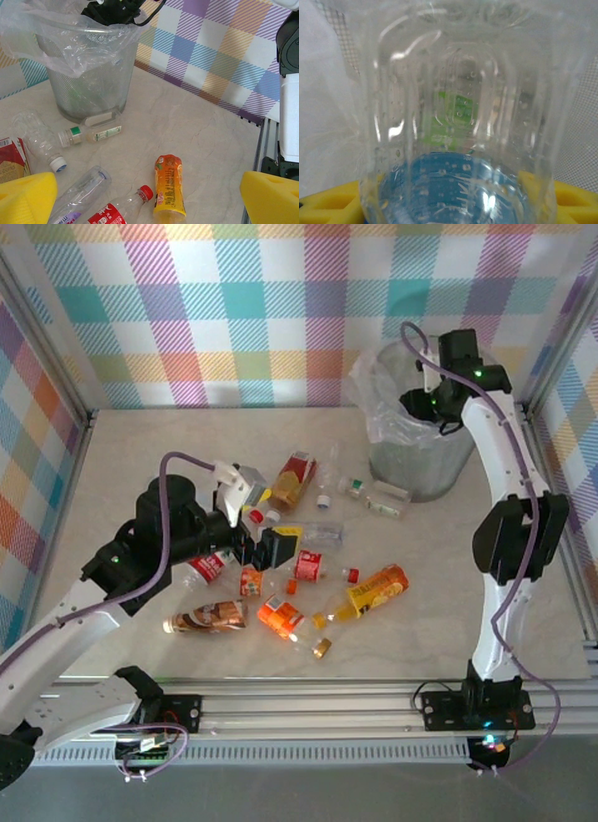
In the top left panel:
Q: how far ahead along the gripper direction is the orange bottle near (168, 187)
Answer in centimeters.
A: 19.3
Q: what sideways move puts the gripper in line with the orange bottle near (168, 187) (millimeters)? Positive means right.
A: 43
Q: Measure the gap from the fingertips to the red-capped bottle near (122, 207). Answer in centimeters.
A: 27.2
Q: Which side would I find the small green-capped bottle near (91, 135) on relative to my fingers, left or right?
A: left
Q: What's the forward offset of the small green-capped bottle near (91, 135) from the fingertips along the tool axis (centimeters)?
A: 32.0
